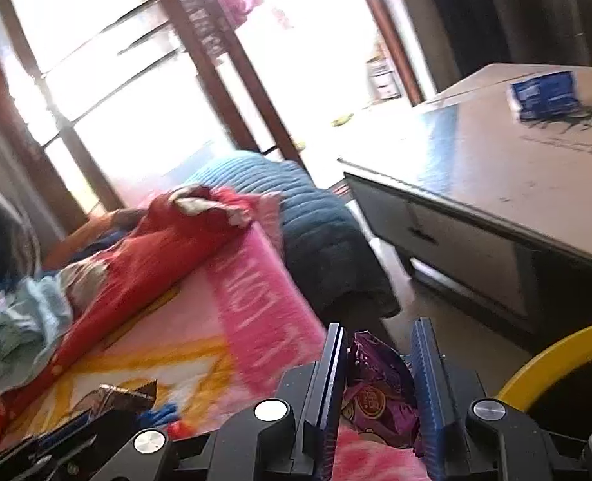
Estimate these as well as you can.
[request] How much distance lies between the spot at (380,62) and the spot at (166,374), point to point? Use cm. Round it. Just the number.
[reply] 284
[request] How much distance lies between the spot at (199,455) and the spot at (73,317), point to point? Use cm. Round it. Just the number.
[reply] 69
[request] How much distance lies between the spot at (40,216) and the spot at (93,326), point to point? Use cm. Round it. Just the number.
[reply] 113
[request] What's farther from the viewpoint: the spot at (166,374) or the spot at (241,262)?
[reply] spot at (241,262)
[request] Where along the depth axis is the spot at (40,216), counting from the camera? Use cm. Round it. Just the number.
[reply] 140
